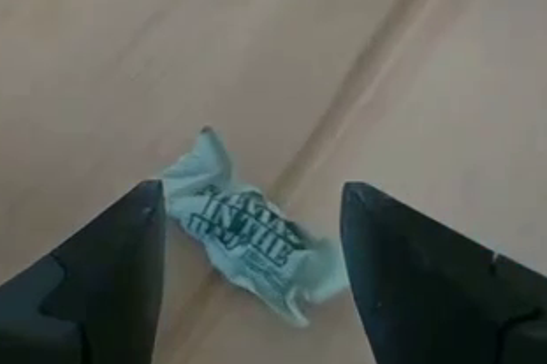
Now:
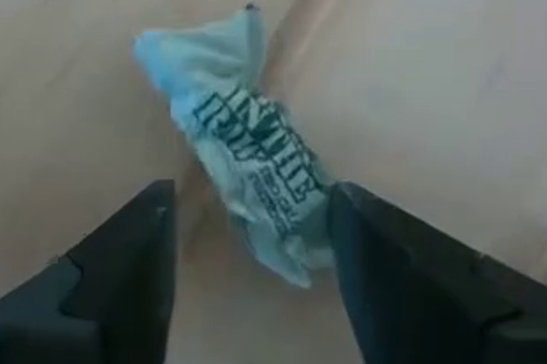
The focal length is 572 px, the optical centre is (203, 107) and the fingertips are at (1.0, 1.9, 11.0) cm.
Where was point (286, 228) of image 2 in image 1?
[280, 285]
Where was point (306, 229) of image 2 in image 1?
[300, 278]
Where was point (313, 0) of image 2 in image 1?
[333, 122]
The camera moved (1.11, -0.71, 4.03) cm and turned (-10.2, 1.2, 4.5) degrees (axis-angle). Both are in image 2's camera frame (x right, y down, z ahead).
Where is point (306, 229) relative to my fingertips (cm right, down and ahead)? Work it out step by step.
Match in image 1: (300, 278)
Lens distortion: small
With the camera's turn undone = (300, 278) rotated by (10.2, -1.2, -4.5) degrees = (293, 164)
Disparity in y = 164 - 229 = -65 px
Pixels from centre = 164 - 107 = 57 px
Depth = (focal length * move down - pixels from centre * move ahead) / disparity = (572 * (-0.71) - 57 * 4.03) / (-65) = (-406.12 - 229.71) / (-65) = -635.83 / (-65) = 9.8 cm
Right of the camera = (x - centre x) * depth / focal length = (306 - 203) * 9.8 / 572 = 1.8 cm
Down from the camera = (y - centre y) * depth / focal length = (229 - 107) * 9.8 / 572 = 2.1 cm
Offset = (right, down, depth) - fingertips = (1.8, 2.1, 9.8) - (1.0, 1.9, 11.0) = (0.8, 0.2, -1.2) cm
Would the fingertips close on that exact spot? yes
